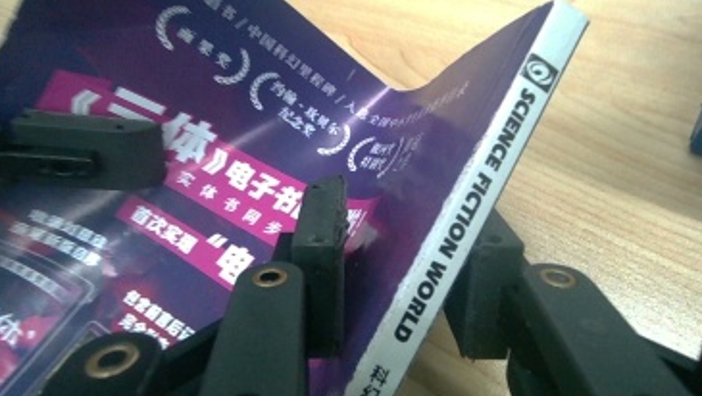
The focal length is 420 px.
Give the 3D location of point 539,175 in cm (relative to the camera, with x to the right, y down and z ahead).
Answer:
(6.3, -0.7, 13.9)

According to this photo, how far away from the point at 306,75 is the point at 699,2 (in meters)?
0.150

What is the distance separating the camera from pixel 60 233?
146 mm

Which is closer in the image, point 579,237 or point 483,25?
point 579,237

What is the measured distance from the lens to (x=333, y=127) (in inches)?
6.31

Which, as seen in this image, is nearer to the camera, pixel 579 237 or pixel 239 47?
pixel 579 237

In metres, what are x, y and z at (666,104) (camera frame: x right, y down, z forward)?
(0.106, -0.032, 0.138)

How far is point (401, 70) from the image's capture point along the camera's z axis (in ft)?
0.591

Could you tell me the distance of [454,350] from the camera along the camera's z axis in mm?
120

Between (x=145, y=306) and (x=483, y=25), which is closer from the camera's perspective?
(x=145, y=306)

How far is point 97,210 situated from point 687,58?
0.215m

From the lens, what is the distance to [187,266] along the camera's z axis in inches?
5.72

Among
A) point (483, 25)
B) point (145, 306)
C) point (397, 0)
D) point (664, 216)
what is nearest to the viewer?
point (664, 216)

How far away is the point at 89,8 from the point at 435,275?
0.136 m

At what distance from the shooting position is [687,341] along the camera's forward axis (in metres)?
0.106

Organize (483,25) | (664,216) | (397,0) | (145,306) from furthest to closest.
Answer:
(397,0), (483,25), (145,306), (664,216)

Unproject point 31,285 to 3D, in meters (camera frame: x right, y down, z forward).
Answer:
(-0.113, 0.031, 0.148)

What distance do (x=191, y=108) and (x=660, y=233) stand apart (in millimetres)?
154

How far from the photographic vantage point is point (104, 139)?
127mm

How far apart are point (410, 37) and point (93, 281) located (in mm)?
161

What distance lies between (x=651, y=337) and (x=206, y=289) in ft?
0.432

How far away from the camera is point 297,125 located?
15.8 cm

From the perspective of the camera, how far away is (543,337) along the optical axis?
0.059 m
